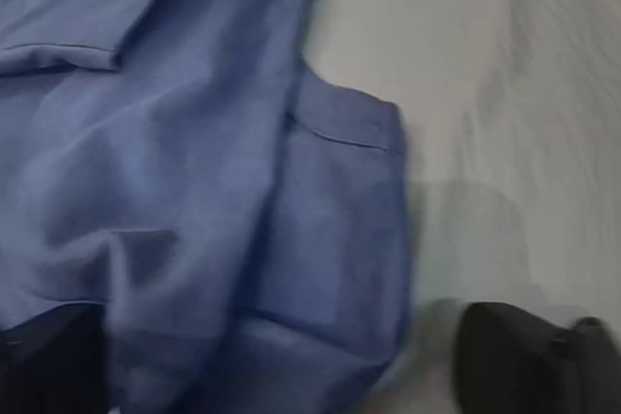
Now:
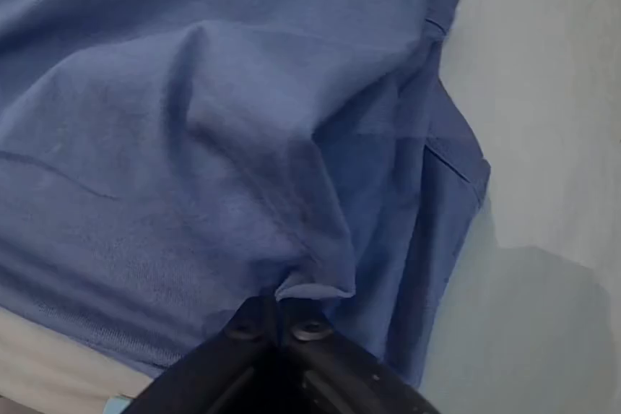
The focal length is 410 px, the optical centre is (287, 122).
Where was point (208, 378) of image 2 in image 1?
on the gripper
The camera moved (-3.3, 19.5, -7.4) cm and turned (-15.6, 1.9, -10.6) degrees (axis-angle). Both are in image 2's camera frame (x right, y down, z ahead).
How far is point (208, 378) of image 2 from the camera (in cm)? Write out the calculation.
Match in image 1: it moves with the camera, so can't triangulate
Estimated depth: about 6.7 cm
